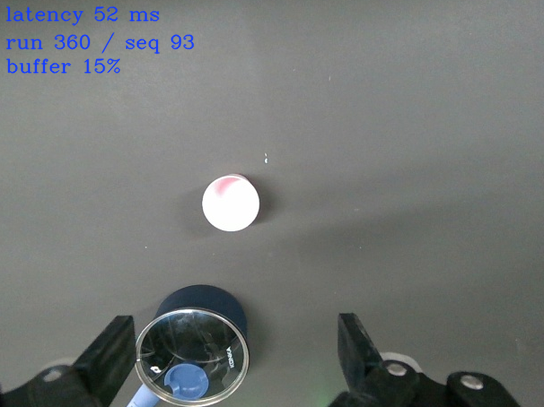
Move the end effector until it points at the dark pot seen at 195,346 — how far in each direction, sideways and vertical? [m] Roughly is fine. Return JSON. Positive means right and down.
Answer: {"right_m": -0.08, "down_m": 0.17}
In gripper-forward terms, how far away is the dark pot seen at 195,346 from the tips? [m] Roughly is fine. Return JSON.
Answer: {"result_m": 0.33}
